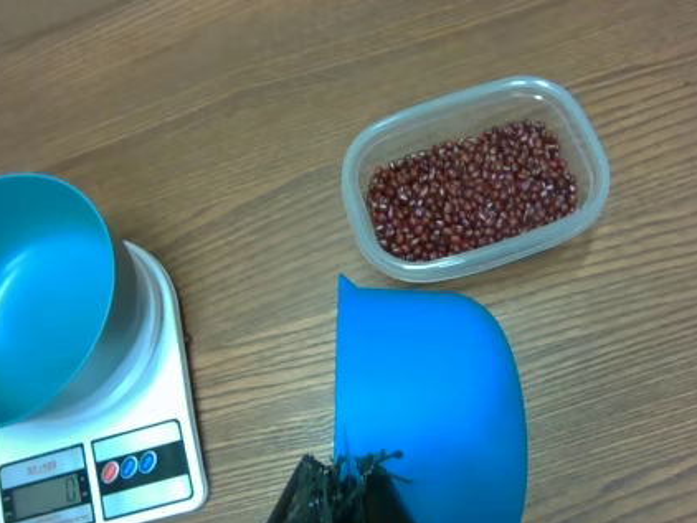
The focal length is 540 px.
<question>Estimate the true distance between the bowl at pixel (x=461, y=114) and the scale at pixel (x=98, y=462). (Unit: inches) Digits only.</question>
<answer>13.7</answer>
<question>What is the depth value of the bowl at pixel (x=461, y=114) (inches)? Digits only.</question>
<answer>14.3</answer>
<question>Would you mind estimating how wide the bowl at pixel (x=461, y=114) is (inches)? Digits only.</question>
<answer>6.3</answer>
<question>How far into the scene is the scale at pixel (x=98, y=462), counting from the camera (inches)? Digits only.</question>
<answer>14.7</answer>
